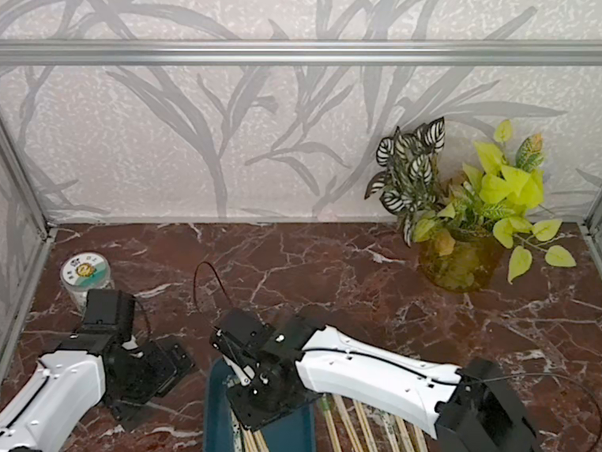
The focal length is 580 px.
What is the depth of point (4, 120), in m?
1.05
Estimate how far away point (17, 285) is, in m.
1.19
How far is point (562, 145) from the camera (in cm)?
113.7
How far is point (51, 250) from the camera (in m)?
1.20
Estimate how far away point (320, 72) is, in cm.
101.5
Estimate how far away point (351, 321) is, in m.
1.08
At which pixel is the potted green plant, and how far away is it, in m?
(457, 223), 0.981 m
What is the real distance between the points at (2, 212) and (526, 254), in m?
0.96
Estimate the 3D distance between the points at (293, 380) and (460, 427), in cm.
20.9
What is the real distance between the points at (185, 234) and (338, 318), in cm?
37.6
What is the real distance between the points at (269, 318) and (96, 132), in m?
0.48
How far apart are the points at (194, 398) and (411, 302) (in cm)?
43.9
